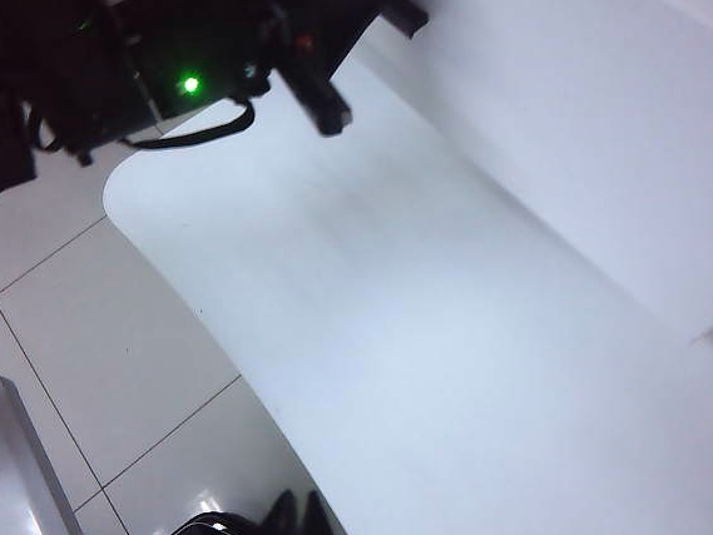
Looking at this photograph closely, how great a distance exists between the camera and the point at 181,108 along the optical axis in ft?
0.92

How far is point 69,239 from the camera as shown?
4.901 feet

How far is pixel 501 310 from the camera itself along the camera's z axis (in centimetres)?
47.4

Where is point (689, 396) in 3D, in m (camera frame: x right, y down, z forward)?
(0.249, 0.096, 0.429)

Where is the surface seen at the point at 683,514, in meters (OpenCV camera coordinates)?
(0.227, 0.171, 0.396)

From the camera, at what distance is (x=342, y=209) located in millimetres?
534

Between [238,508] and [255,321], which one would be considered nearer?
[255,321]

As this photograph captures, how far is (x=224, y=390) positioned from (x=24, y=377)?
496 mm

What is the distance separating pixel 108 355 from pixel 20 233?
0.46 meters

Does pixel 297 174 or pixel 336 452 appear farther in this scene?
pixel 297 174

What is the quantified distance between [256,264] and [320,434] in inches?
6.48

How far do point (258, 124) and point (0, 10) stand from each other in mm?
383

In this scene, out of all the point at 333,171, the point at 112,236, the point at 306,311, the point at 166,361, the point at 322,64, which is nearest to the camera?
the point at 322,64

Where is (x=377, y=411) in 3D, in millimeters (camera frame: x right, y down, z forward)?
(17, 114, 449)

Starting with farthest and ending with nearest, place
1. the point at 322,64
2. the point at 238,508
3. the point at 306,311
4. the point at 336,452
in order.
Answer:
the point at 238,508, the point at 306,311, the point at 336,452, the point at 322,64

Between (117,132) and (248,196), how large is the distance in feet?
0.91

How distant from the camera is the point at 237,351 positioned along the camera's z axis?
0.48 meters

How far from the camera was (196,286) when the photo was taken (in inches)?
20.34

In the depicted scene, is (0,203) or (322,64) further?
(0,203)

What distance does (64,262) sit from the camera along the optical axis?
1.47 m

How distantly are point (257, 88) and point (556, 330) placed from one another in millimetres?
307

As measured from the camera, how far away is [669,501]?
400 mm

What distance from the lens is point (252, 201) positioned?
1.803 ft
